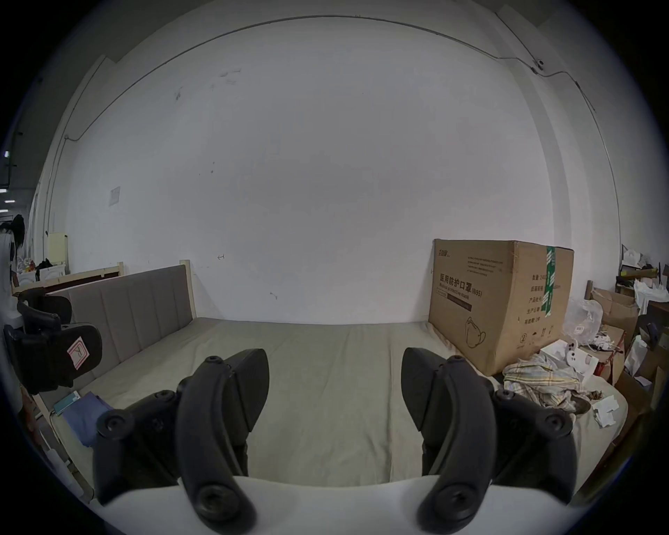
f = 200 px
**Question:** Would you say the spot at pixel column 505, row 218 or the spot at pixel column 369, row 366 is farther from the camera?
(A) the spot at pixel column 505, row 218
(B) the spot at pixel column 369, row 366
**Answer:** A

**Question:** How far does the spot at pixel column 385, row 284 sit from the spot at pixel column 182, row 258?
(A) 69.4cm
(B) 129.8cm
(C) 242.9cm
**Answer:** B

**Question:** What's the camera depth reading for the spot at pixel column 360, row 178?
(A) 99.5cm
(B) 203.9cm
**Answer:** A

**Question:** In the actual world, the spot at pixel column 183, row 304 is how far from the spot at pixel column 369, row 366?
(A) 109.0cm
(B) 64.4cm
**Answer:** A

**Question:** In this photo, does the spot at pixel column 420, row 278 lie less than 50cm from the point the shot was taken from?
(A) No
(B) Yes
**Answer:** A

